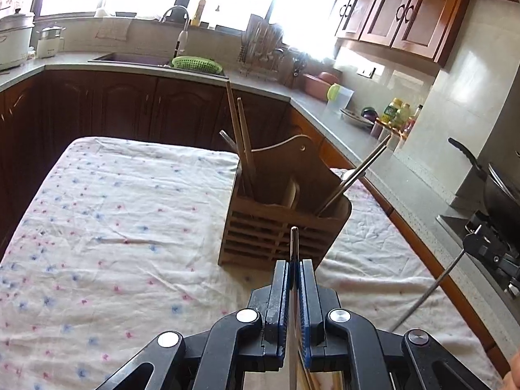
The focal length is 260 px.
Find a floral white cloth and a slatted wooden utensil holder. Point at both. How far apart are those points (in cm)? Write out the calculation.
Floral white cloth: pixel (109, 262), depth ≈ 25.8 cm
Slatted wooden utensil holder: pixel (256, 234), depth ≈ 31.0 cm
Offset in the image plane ≈ 19.1 cm
Depth offset = 31.0 − 25.8 = 5.2 cm
Total distance = √(offset in the image plane² + depth offset²) = √(19.1² + 5.2²) = 19.8 cm
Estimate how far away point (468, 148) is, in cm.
71.8
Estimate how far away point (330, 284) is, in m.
0.37
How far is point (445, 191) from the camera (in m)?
0.81
